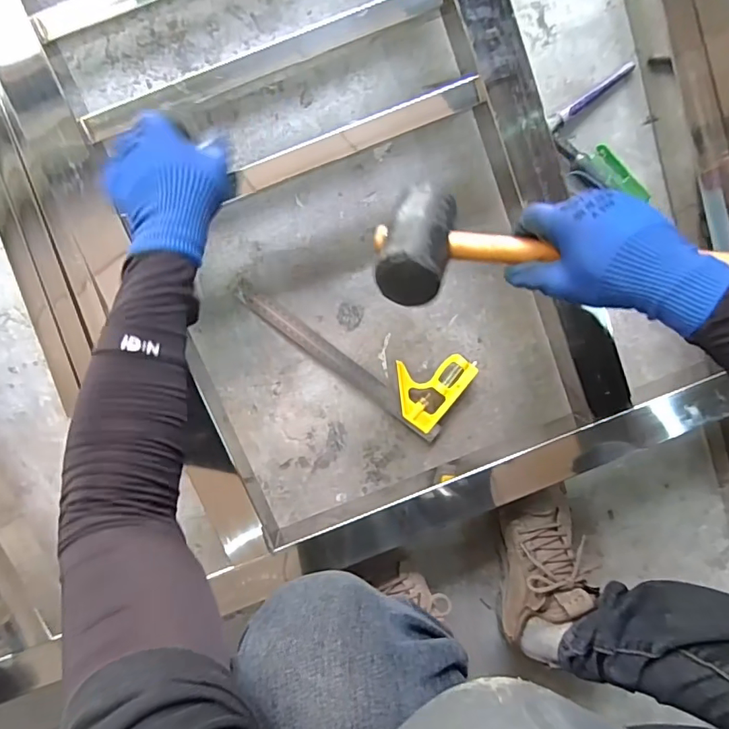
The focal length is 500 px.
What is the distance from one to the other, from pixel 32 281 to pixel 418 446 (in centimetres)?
48.8

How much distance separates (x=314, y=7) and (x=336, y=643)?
619 mm

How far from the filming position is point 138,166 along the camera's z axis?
1.363 feet

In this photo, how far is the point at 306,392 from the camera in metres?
0.62

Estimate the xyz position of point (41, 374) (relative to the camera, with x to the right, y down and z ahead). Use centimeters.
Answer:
(-39.2, 1.3, 60.7)

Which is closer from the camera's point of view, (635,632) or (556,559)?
(635,632)

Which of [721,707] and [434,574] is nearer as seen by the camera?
[721,707]

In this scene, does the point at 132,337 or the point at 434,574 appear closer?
the point at 132,337

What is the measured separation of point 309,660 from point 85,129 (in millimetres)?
495

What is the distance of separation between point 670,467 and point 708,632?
0.764 ft

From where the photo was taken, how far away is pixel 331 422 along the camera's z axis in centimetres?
63.0

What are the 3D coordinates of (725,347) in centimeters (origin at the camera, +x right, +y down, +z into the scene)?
(25.5, -1.2, 35.4)

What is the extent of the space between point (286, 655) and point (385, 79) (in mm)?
569

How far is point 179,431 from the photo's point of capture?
0.40m

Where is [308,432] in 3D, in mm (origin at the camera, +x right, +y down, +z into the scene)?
(-70, 85, 630)

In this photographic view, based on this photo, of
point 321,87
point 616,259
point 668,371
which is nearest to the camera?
point 616,259

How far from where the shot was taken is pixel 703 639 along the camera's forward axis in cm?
47.5

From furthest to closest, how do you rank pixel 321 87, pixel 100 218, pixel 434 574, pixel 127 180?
pixel 434 574 > pixel 321 87 > pixel 100 218 > pixel 127 180

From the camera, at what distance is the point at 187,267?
1.344ft

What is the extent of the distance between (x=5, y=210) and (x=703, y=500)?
0.93 metres

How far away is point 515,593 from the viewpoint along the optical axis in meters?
0.60

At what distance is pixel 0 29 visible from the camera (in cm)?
44.8

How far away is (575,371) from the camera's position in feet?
1.77
